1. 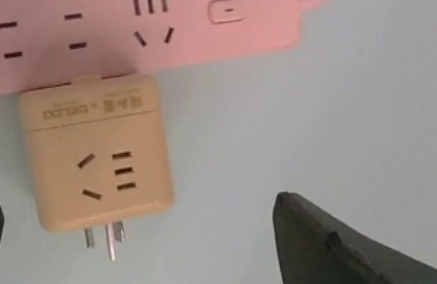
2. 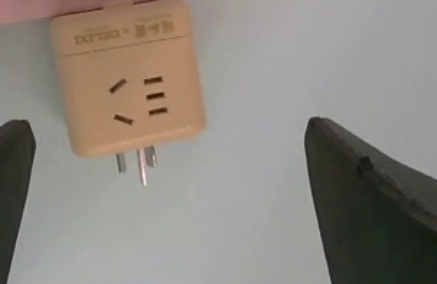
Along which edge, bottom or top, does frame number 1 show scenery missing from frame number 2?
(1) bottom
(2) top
(2) top
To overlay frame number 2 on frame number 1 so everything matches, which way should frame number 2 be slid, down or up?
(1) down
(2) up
(1) down
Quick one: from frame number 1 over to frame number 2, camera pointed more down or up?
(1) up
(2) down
(2) down
